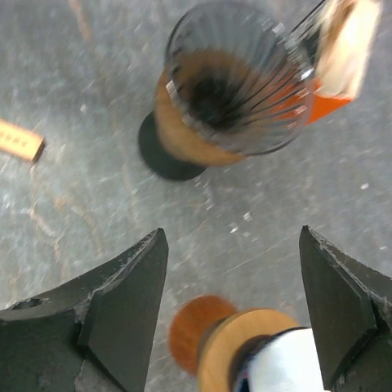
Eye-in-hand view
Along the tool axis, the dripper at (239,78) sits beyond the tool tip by 17.8 centimeters.
